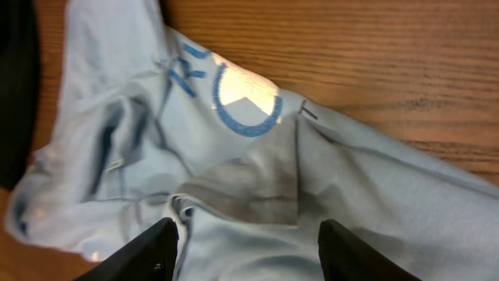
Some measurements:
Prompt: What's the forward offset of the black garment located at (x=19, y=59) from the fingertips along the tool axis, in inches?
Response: About 9 inches.

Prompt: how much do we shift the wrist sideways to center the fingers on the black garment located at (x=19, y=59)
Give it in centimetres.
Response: Maybe 26 centimetres left.

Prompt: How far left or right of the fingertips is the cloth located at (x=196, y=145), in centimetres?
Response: That's 4 centimetres left.

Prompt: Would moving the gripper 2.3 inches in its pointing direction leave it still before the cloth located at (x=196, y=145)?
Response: Yes

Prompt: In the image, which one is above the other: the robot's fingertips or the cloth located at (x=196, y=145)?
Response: The cloth located at (x=196, y=145) appears above the robot's fingertips in the image.

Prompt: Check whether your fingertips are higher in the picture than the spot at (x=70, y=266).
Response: Yes.

